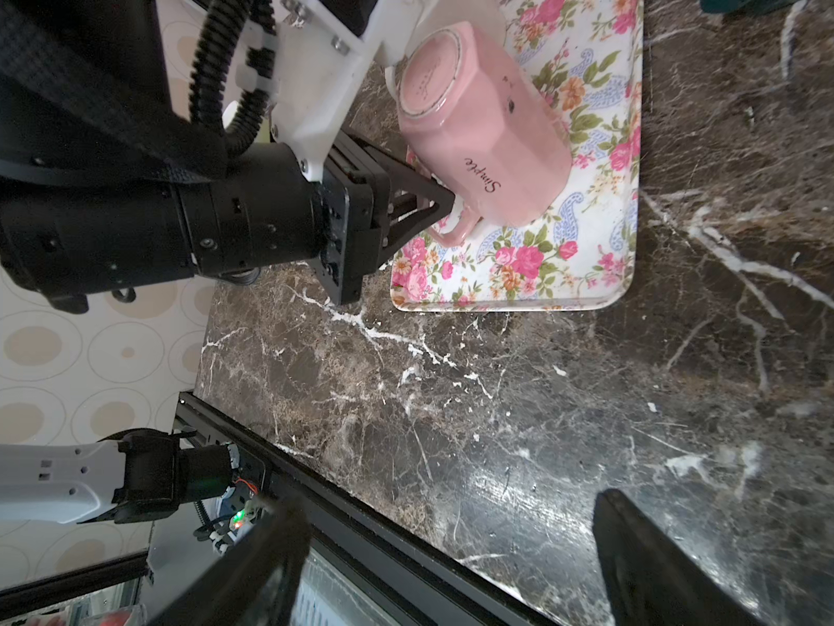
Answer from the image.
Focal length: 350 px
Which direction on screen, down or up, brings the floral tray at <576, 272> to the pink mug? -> Up
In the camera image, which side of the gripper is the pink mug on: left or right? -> Right
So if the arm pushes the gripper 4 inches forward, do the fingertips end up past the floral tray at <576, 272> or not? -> No
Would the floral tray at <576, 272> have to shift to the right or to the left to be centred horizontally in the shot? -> Left
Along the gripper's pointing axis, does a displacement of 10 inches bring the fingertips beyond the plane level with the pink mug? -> Yes
